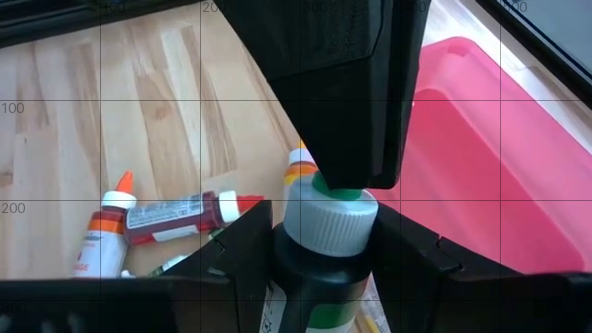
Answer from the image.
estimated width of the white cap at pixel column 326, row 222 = 0.026 meters
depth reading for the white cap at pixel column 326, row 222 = 0.083 meters
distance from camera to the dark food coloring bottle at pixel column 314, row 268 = 0.085 meters
